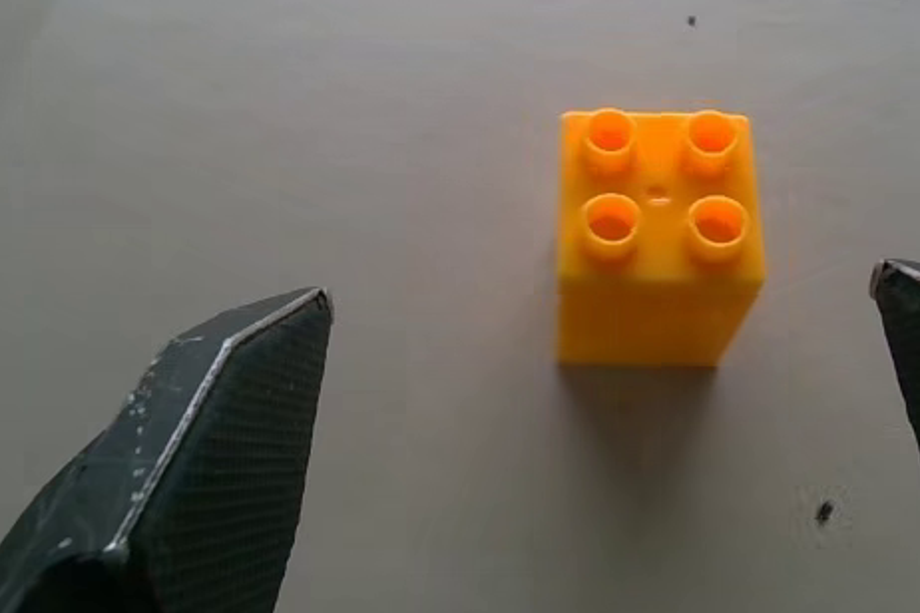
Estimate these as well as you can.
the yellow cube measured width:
3.2 cm
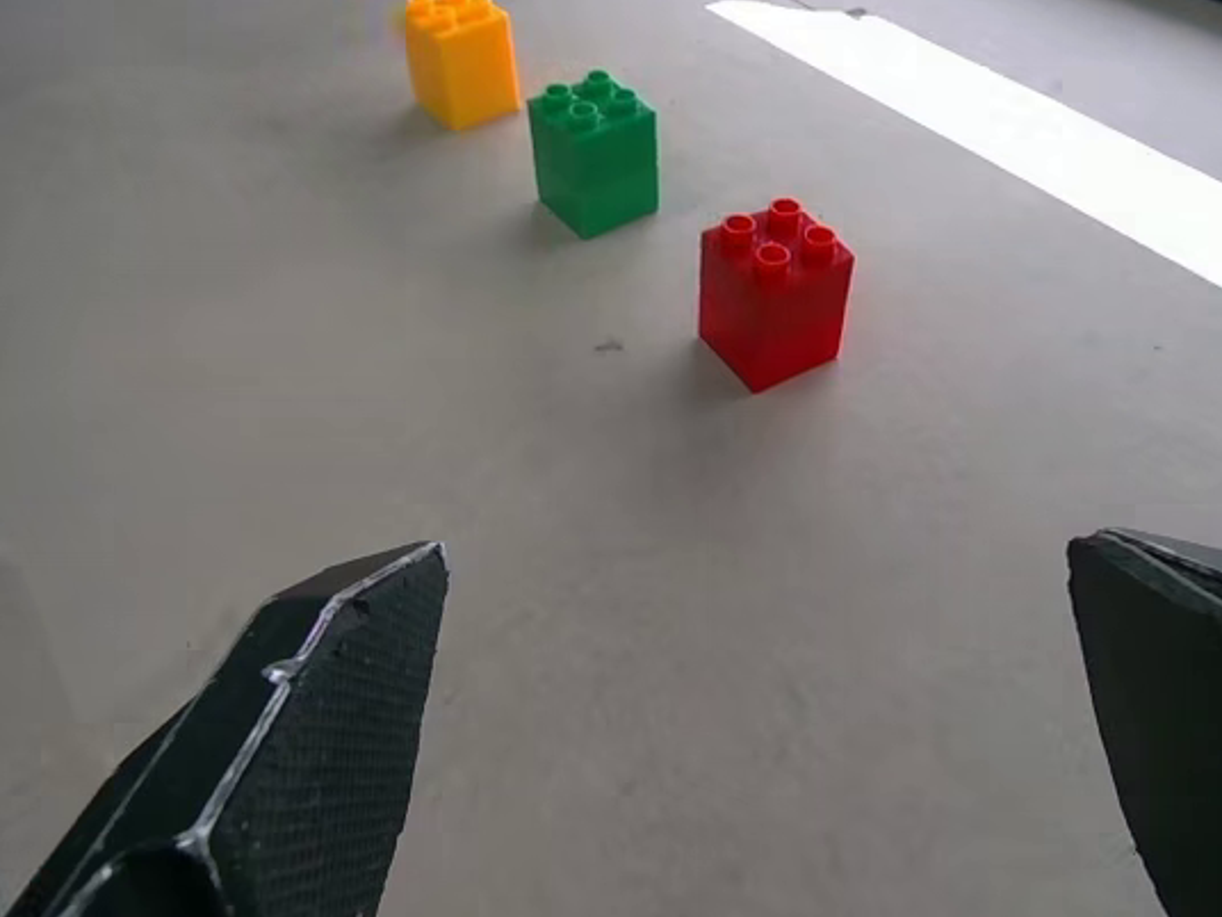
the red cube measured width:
3.8 cm
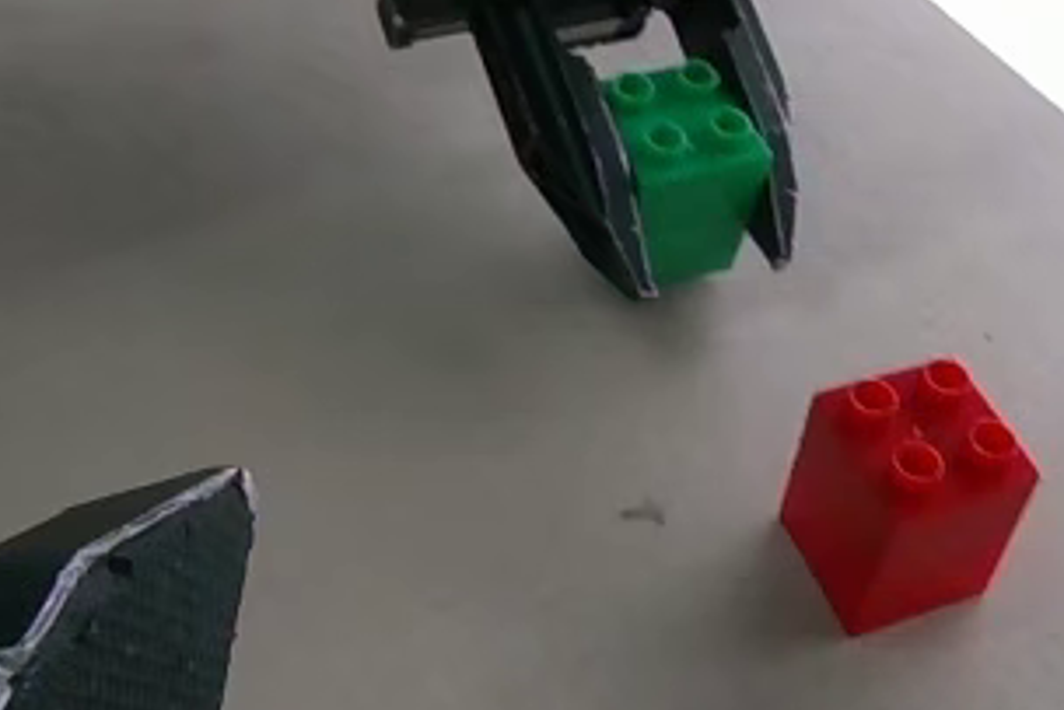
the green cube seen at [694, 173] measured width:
2.9 cm
